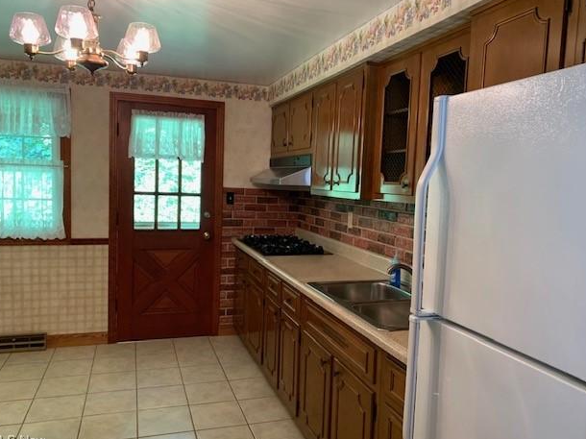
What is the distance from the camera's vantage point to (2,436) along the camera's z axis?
259 cm

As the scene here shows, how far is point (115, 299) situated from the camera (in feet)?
13.4

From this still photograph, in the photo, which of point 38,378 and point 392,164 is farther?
point 38,378

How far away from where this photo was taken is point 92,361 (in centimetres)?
371

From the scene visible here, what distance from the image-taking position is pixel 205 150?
4239mm

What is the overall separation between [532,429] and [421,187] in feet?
1.99

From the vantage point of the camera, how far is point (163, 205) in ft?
13.7

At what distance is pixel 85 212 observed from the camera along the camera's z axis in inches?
156

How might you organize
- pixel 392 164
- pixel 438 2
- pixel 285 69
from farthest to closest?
pixel 285 69 > pixel 392 164 > pixel 438 2

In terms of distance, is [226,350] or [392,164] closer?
[392,164]

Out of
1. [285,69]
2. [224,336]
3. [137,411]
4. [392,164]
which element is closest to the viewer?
[392,164]

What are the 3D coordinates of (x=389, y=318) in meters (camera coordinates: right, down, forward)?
(0.50, 0.51, 2.38)

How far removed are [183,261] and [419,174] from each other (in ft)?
8.94

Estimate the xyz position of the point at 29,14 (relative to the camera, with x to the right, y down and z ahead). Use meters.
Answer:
(-1.06, -0.82, 1.85)

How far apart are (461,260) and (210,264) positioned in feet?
11.3

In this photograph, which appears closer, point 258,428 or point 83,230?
point 258,428

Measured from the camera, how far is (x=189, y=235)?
4265mm

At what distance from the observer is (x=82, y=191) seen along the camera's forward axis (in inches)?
154

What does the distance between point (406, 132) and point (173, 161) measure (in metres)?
2.44

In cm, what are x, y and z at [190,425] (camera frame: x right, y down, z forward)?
(-62, 126, 280)

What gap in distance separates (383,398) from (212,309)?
285cm

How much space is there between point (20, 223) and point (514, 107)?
387cm

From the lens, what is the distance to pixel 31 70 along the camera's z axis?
12.2 feet
